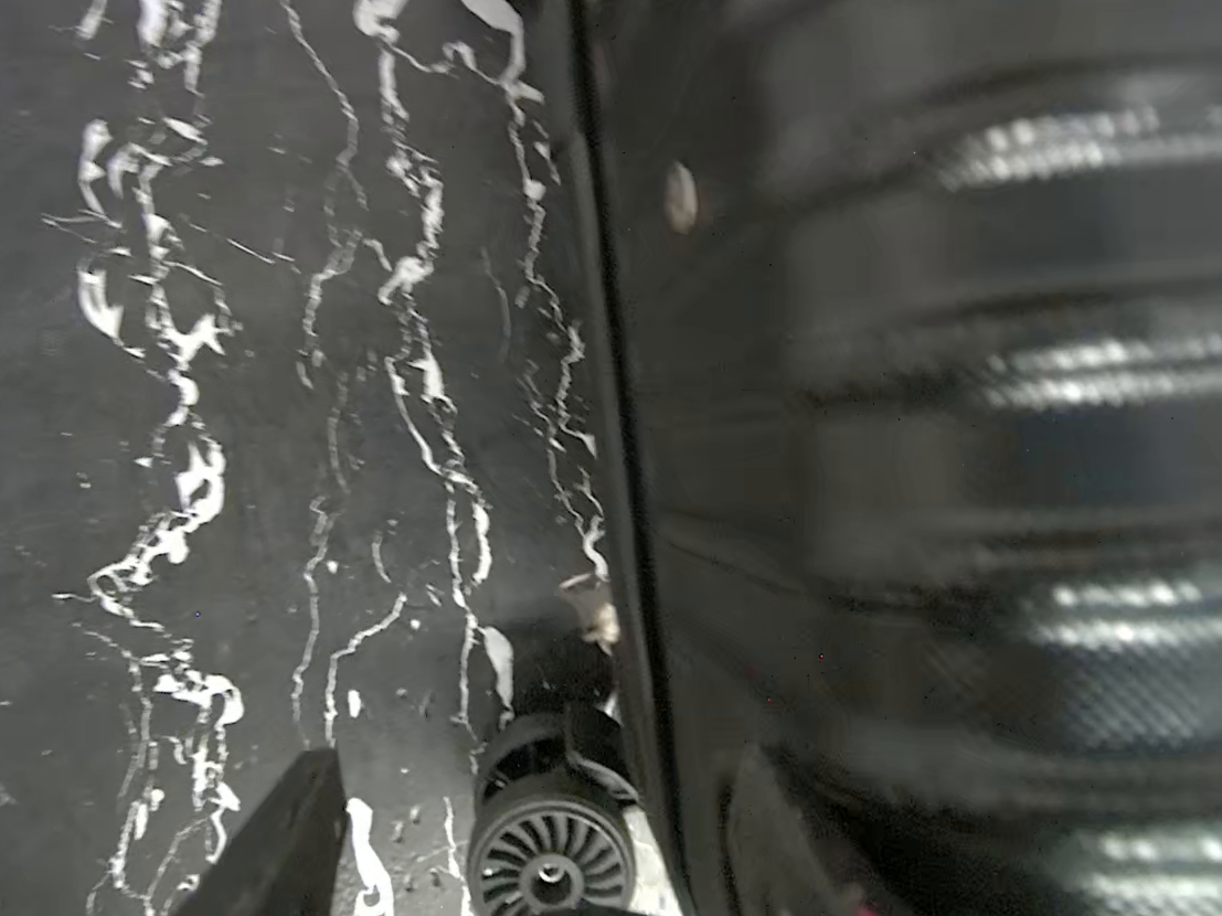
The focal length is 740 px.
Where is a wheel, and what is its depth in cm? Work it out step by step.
Pixel: (549, 860)
Endpoints: (468, 855), (627, 831)
Span in the image = √((627 − 468)² + (855 − 831)²) = 161 px
Actual span ≈ 4.8 cm
Depth = focal length × actual span / span in the image = 740 × 4.8 / 161 = 22.1 cm
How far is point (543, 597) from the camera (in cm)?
27.4
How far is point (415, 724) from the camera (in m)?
0.268
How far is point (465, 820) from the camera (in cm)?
26.6
